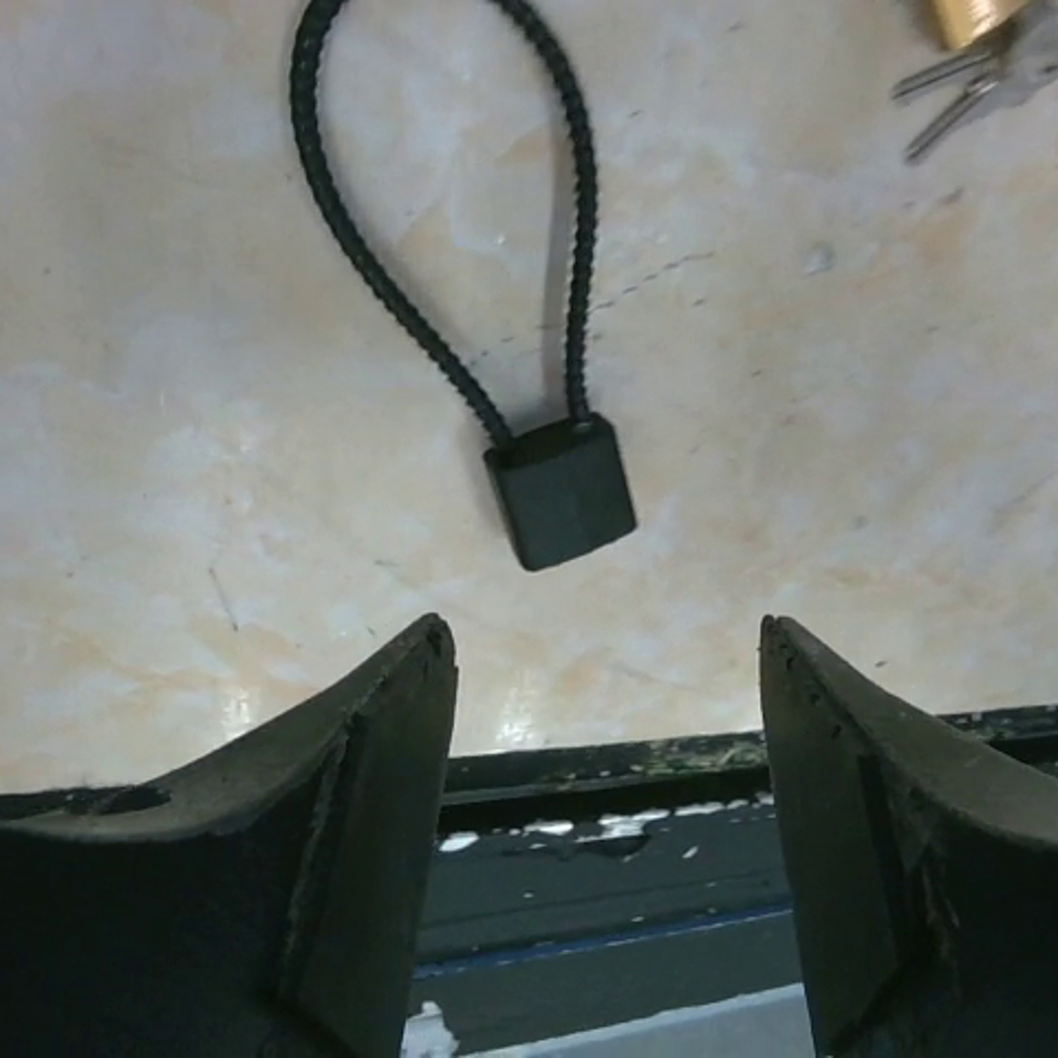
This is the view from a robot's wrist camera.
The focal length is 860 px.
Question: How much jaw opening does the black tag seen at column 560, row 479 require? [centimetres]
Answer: roughly 3.2 cm

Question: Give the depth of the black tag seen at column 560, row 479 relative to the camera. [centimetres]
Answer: I'd estimate 21.5 cm.

